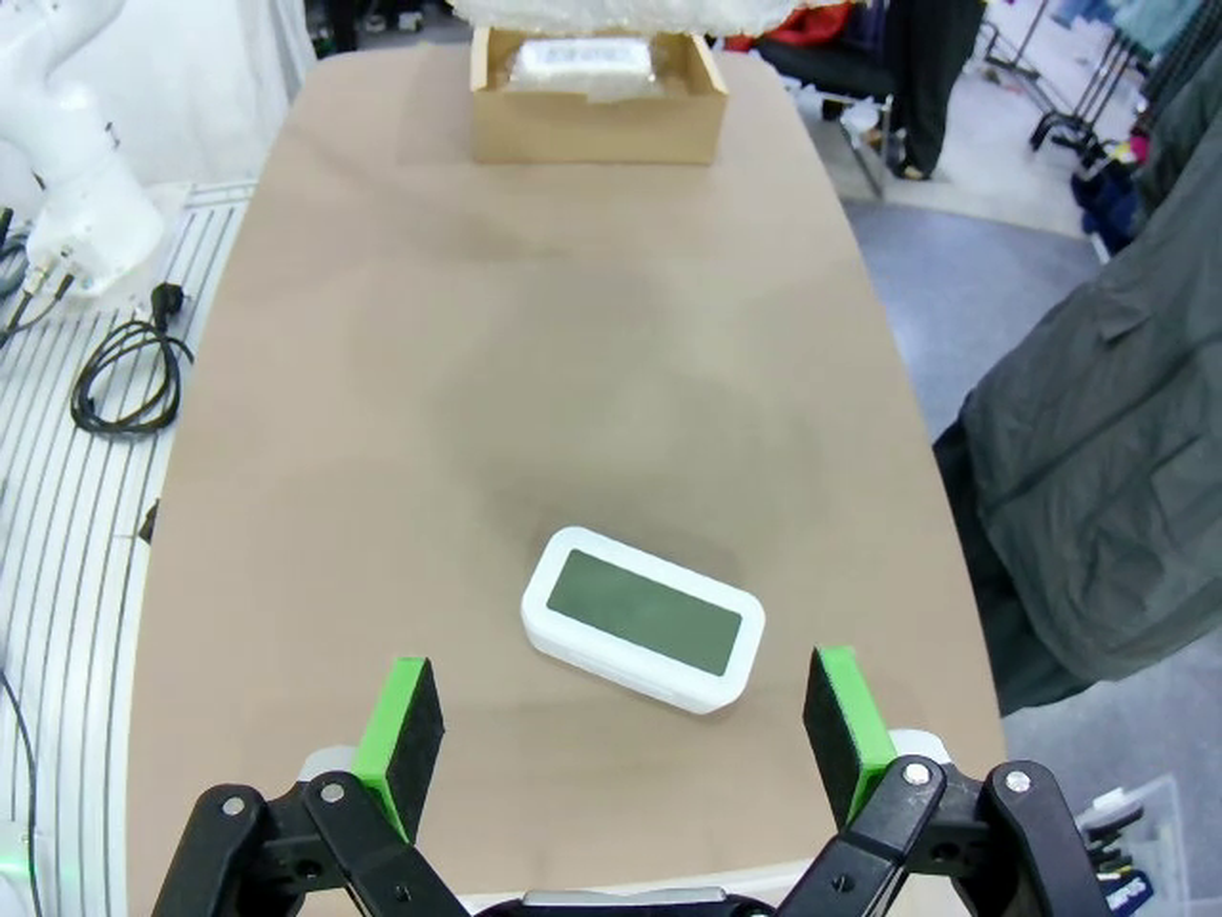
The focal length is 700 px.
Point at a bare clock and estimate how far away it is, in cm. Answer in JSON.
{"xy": [644, 619], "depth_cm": 39.0}
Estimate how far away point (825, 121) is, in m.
2.354
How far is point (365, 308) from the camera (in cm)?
53.8
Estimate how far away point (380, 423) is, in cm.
48.8
